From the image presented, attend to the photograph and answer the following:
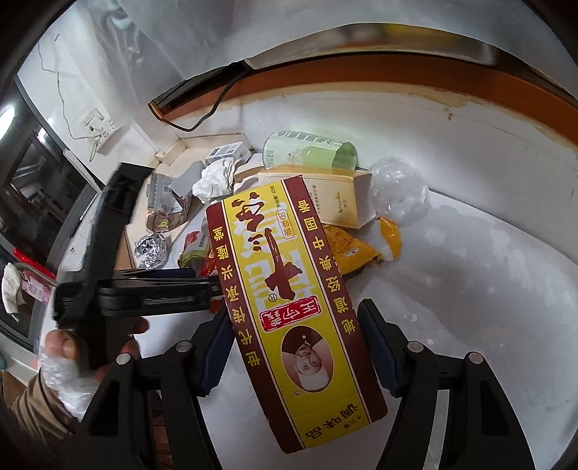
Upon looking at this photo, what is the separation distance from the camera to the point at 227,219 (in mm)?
118

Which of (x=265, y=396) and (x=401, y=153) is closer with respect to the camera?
(x=265, y=396)

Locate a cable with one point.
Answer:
[202, 119]

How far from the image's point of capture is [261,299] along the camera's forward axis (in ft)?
0.342

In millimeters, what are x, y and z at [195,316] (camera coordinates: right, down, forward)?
(-126, 83, 244)

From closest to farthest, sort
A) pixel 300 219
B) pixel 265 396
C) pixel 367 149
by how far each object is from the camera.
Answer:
pixel 265 396, pixel 300 219, pixel 367 149

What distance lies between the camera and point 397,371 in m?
0.065

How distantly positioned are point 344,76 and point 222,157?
0.876 ft

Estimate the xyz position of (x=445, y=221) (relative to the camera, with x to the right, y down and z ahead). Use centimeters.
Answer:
(14.7, -2.7, 18.5)

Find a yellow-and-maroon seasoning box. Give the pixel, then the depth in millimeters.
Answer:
[289,300], 104 millimeters

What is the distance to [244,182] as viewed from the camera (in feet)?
0.892

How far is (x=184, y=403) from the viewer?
1.87 inches

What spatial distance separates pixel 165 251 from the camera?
0.314 m

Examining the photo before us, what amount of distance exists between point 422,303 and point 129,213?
230 millimetres

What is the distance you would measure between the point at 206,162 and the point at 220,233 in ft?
1.014

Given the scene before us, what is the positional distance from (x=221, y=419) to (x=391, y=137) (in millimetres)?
338

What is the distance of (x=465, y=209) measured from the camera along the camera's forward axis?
180 millimetres

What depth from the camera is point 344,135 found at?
231 mm

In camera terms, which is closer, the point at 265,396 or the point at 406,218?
the point at 265,396
